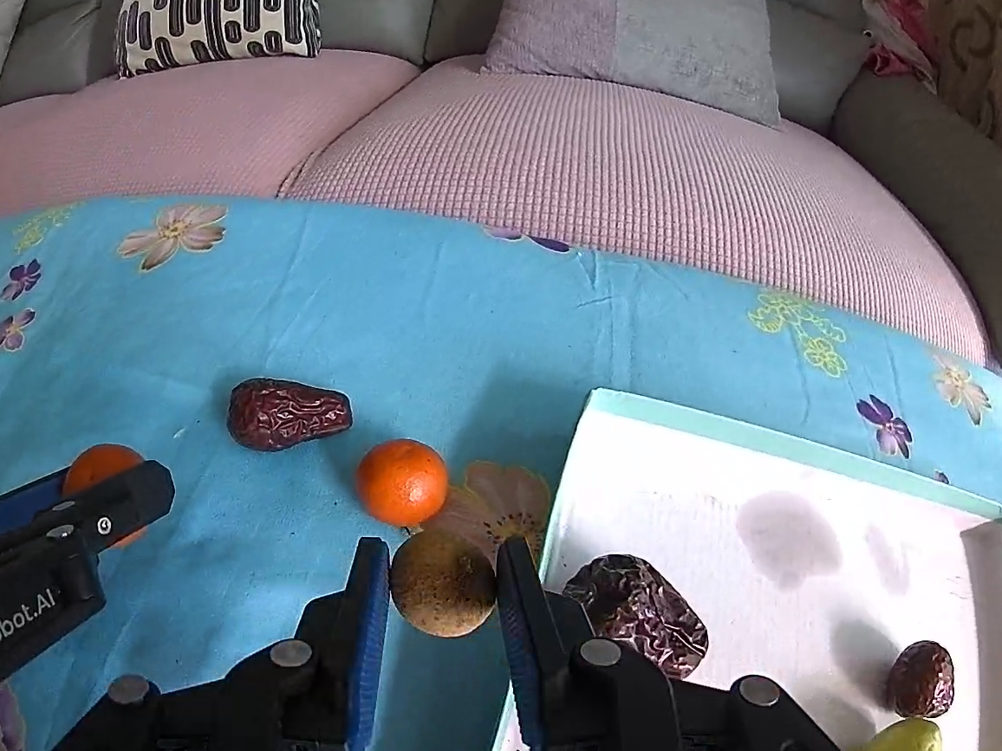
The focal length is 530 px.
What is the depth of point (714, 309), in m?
0.29
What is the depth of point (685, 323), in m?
0.28
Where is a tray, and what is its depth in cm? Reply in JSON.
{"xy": [812, 558], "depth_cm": 19.2}
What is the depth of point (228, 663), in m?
0.17
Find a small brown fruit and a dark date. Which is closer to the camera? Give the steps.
Small brown fruit: pixel (441, 573), depth ≈ 11.4 cm
Dark date: pixel (268, 413), depth ≈ 21.7 cm
Compare the depths: 11.4 < 21.7
Closer to the camera: small brown fruit
